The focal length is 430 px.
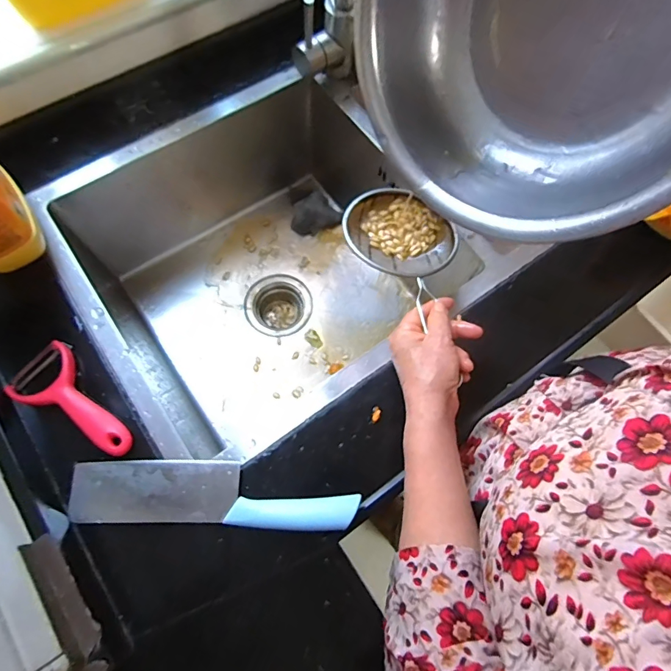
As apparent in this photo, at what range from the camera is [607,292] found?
2.091 ft

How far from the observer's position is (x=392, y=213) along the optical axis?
1.743 feet

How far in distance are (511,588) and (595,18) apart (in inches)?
18.12

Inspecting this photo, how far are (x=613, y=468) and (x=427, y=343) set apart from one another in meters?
0.200

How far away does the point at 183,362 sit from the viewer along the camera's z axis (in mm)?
672

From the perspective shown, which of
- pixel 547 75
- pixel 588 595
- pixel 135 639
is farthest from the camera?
pixel 547 75

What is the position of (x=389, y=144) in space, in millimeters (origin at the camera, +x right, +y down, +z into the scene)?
(57, -201, 451)

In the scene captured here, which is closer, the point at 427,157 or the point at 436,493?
the point at 436,493

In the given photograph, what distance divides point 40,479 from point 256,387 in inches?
12.20

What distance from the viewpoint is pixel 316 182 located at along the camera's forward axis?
0.795 meters

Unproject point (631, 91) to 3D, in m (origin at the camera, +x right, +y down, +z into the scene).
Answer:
(0.260, -0.215, 0.378)

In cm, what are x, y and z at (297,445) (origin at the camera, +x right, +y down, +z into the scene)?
(-3.8, 11.2, 43.7)

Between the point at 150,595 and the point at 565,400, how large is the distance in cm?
41.1

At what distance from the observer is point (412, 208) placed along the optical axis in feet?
1.740

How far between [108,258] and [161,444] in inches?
13.18

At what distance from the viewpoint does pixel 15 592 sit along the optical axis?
1.044 ft

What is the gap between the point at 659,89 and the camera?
36.1 centimetres

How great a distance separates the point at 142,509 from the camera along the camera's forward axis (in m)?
0.410

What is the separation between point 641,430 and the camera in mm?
230

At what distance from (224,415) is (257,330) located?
14.4cm

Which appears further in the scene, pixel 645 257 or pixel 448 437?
pixel 645 257

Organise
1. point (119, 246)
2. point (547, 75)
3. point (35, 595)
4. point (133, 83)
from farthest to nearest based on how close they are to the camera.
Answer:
point (119, 246) > point (133, 83) > point (547, 75) > point (35, 595)
